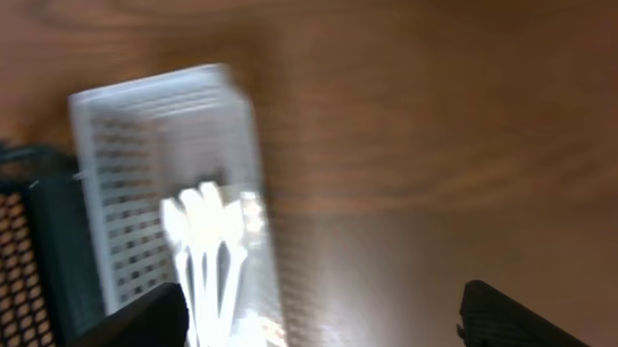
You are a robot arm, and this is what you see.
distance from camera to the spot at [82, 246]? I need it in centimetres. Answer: 37.2
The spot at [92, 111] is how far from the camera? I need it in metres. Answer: 0.296
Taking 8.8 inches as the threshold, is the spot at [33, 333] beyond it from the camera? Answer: yes
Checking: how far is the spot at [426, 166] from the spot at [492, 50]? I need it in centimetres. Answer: 11.8
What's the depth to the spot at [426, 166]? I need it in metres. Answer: 0.335
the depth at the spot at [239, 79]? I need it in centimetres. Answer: 36.1
